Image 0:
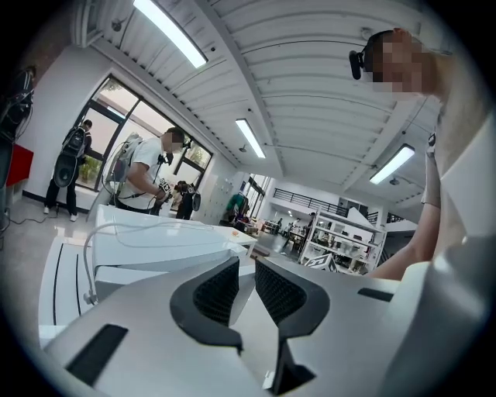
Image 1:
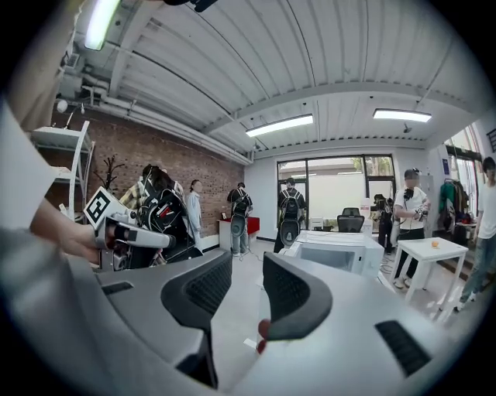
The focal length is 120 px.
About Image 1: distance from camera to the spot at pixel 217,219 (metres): 3.07
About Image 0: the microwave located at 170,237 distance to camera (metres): 0.29
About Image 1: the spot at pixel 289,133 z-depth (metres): 2.62
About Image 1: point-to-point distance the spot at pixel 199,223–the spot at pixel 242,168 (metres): 2.71
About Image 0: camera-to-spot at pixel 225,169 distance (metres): 4.29
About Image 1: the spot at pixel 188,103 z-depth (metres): 1.62
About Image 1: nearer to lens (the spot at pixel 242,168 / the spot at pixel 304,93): spot at pixel 304,93
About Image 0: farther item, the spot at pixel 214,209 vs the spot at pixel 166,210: spot at pixel 214,209
